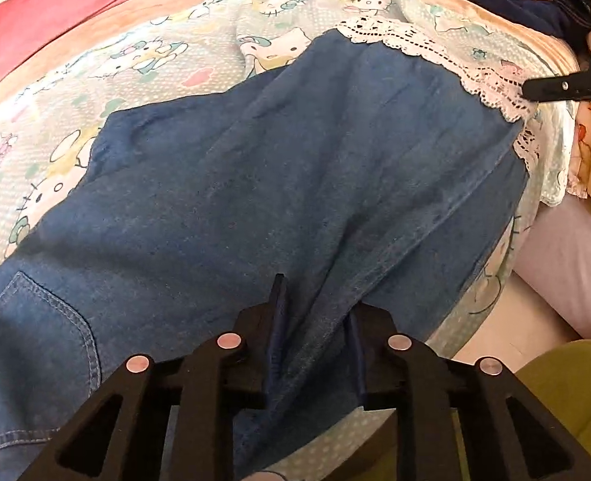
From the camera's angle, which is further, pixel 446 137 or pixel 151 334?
pixel 446 137

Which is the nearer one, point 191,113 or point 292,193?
point 292,193

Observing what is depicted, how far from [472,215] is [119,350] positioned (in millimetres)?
195

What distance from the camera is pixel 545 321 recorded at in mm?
520

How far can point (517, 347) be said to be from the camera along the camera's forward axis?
508mm

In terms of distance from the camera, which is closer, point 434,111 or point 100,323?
point 100,323

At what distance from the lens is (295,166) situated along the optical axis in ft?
0.50

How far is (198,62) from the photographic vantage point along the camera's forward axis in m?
0.25

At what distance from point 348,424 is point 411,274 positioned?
7.7 centimetres

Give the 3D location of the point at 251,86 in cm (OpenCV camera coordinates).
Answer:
(-3.2, -10.7, 19.1)

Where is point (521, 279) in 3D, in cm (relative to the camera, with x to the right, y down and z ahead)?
(53.7, 10.8, 57.4)

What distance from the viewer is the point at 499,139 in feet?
0.51

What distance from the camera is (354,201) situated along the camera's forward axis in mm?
141

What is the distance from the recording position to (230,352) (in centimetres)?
7.6

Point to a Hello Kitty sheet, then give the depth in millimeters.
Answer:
(129,62), 266 millimeters

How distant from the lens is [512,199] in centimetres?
16.0

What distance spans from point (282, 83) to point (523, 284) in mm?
711

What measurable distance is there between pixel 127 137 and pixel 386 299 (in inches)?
7.03

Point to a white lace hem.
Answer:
[437,52]
